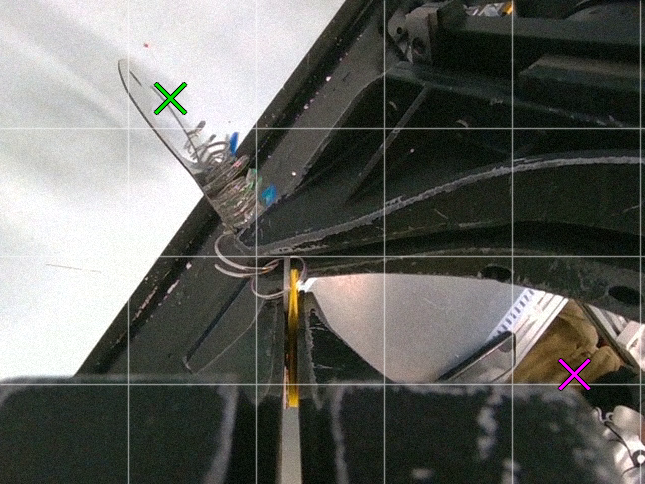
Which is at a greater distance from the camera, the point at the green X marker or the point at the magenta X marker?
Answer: point at the magenta X marker
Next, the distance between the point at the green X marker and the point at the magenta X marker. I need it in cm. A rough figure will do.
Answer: 100
